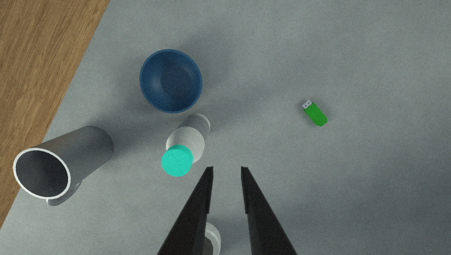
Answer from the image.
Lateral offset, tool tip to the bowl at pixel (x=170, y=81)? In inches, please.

3.4 in to the left.

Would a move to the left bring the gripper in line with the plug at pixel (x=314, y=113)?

No.

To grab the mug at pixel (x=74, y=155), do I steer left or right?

Left.

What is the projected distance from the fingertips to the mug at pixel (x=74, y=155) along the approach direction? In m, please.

0.141 m.

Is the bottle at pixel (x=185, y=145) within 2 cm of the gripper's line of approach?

No.

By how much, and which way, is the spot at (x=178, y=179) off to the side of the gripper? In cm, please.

8.6 cm to the left.

